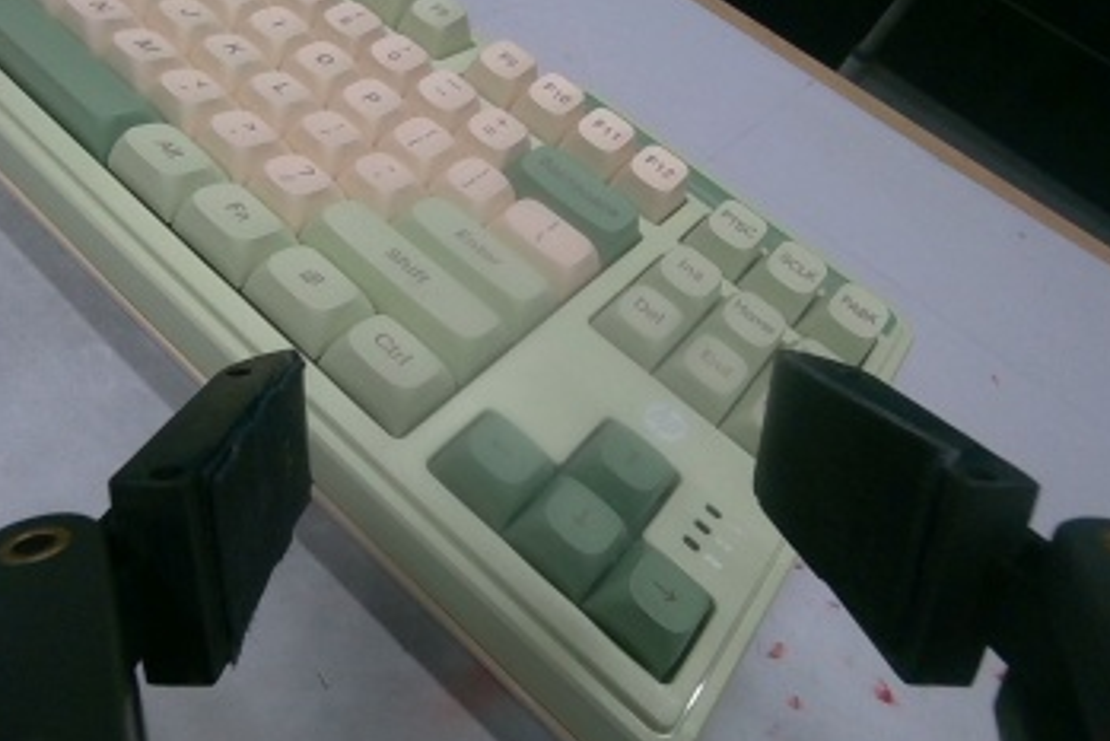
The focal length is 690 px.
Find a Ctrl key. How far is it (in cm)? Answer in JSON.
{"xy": [380, 364], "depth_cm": 13.5}
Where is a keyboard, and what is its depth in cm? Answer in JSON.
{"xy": [338, 189], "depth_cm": 16.2}
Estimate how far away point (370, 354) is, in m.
0.135
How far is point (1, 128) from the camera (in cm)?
15.5
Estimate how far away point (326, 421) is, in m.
0.133
